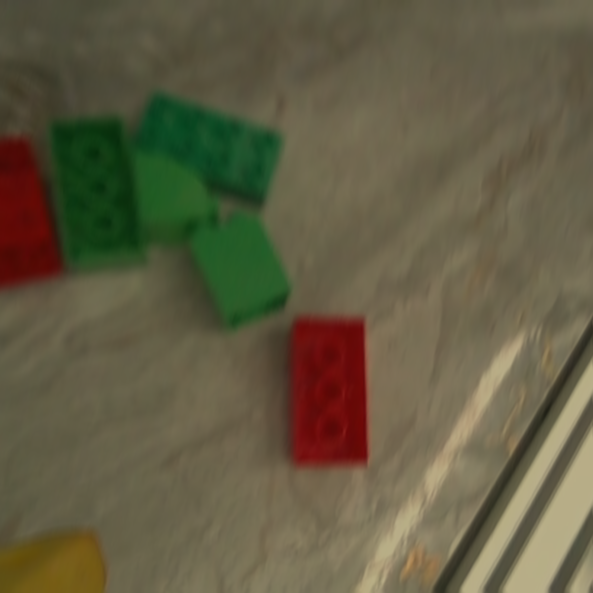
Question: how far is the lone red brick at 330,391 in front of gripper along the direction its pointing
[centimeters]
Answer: 14.9 cm ahead.

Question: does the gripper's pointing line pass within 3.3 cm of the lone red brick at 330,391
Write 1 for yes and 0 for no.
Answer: 0

